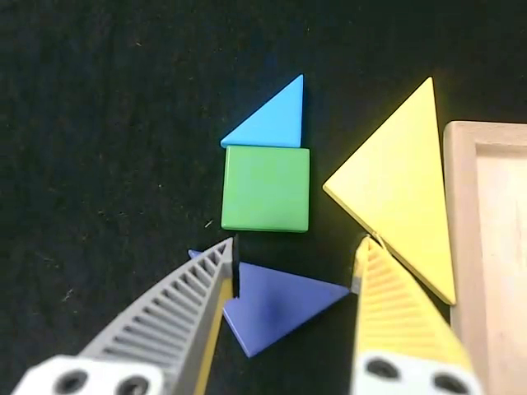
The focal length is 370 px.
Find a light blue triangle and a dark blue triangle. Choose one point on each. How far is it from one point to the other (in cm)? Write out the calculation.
Light blue triangle: at (272, 120), depth ≈ 16.3 cm
Dark blue triangle: at (276, 304), depth ≈ 14.7 cm
Difference in the image plane ≈ 7.5 cm
Depth difference = 16.3 − 14.7 = 1.6 cm
Distance = √(difference in the image plane² + depth difference²) = √(7.5² + 1.6²) = 7.7 cm
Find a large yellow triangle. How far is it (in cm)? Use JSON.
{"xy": [399, 185], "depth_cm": 15.6}
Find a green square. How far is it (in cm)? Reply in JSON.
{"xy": [266, 187], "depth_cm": 15.4}
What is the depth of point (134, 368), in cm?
7.2
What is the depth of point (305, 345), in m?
0.154
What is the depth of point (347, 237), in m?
0.163
